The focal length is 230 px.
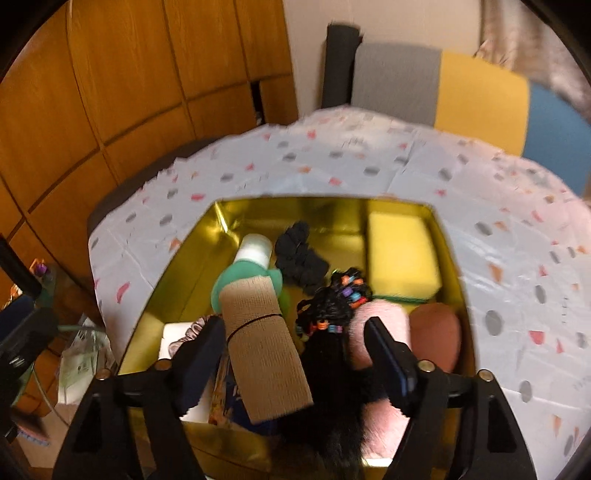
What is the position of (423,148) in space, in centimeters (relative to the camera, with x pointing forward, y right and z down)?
(43.6, 31.2, -26.3)

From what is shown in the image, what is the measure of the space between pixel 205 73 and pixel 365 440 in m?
1.171

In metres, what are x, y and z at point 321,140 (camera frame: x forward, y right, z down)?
(0.493, 0.066, -0.281)

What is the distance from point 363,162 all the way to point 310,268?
0.302m

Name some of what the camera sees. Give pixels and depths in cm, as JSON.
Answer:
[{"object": "fluffy pink puff", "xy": [393, 315], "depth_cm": 15.6}, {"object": "black fabric scrunchie", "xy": [299, 255], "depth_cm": 22.5}, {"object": "yellow sponge block", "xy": [403, 255], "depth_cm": 20.2}]

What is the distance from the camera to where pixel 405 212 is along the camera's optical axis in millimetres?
238

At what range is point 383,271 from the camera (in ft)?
0.629

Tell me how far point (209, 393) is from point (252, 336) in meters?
0.068

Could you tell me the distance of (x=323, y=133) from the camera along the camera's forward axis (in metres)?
0.513

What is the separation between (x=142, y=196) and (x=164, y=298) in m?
0.409

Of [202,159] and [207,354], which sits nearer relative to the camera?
[207,354]

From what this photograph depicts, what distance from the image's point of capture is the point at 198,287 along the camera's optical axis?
0.251 metres

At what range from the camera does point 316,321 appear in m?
0.161

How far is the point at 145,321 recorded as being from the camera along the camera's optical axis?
173mm

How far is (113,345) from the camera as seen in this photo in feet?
0.683

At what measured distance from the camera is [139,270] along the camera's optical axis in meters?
0.285

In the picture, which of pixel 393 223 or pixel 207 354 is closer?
pixel 207 354

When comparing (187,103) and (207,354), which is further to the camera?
(187,103)
